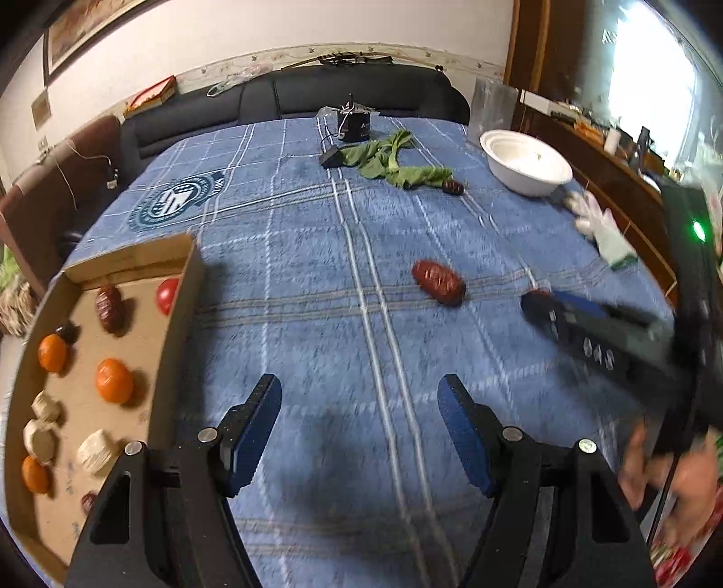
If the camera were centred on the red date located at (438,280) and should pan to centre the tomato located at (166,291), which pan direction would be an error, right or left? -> right
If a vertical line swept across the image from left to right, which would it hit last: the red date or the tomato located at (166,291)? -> the red date
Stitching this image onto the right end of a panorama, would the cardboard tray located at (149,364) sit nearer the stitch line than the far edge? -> yes
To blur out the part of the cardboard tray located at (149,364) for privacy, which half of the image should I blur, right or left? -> left
